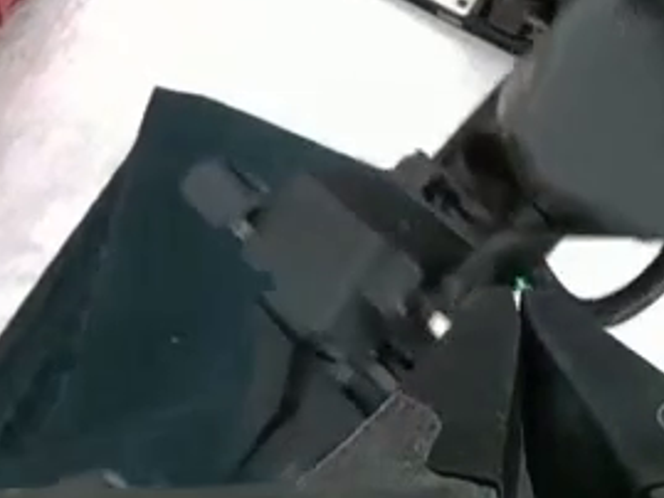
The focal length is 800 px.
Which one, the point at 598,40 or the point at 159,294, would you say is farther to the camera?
the point at 159,294

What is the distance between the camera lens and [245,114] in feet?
2.114

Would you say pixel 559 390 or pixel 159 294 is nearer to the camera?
pixel 559 390

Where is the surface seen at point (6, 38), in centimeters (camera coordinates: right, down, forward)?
(-25.3, -16.7, 65.5)

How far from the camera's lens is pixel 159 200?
58.4cm

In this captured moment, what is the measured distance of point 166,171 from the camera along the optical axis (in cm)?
59.6

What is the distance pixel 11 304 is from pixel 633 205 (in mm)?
454

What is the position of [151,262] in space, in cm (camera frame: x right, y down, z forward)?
(-11.9, 0.8, 56.0)

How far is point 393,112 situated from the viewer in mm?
701

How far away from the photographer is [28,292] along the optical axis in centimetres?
55.8

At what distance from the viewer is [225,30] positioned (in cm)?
70.5

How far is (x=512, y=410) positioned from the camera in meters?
0.073

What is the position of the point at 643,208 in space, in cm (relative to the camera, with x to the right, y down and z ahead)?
(8.1, -1.0, 20.0)

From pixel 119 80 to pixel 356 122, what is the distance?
0.193 meters

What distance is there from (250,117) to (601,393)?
1.941 ft

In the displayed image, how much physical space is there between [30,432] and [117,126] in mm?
243

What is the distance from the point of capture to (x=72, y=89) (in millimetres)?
644

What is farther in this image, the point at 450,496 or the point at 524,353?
the point at 524,353

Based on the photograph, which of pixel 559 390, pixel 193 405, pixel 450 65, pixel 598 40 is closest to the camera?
pixel 559 390

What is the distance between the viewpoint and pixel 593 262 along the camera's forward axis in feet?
2.158

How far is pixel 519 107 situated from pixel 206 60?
20.53 inches

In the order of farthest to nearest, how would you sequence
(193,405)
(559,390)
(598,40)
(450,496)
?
(193,405), (598,40), (559,390), (450,496)

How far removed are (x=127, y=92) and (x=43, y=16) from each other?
100 millimetres
